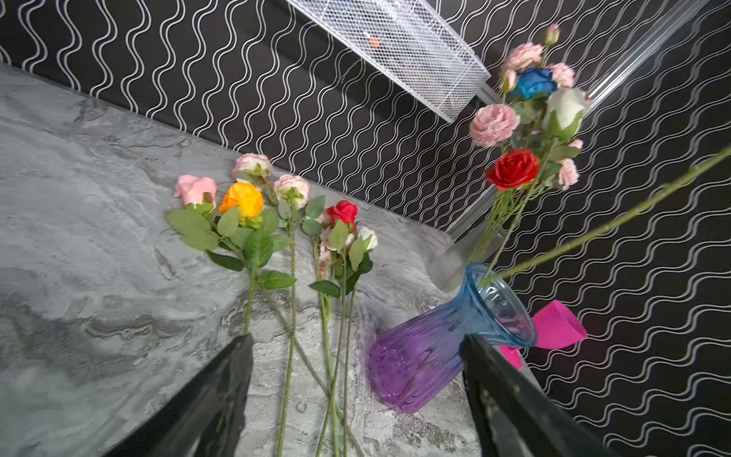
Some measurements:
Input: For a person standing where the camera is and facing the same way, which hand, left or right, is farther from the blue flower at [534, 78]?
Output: Left
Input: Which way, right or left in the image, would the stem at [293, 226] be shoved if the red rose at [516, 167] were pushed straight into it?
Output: Left
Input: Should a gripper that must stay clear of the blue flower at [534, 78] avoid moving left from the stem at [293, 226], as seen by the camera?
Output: No
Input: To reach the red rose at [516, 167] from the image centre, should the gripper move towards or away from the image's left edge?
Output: Away from
